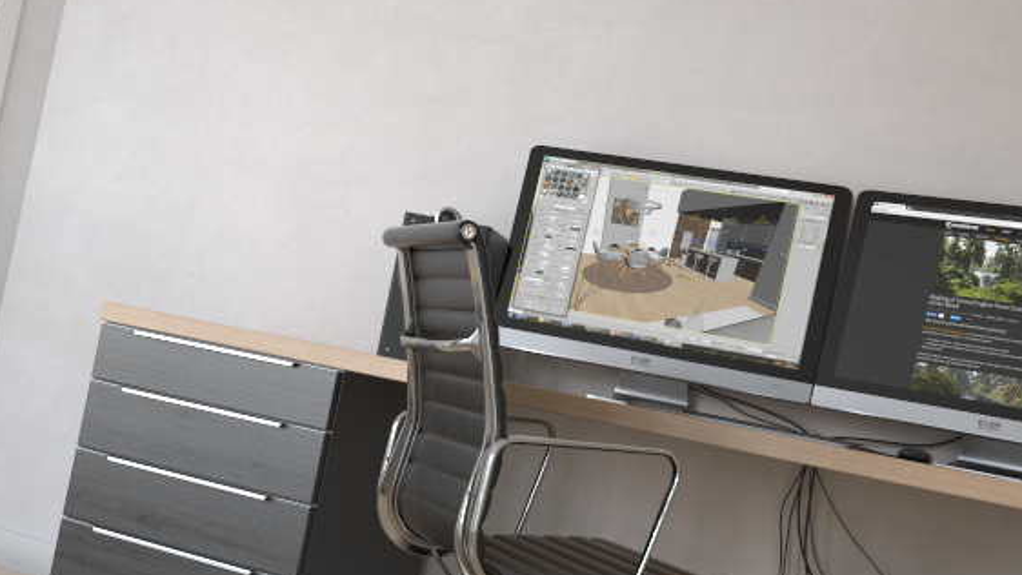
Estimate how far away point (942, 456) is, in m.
2.910
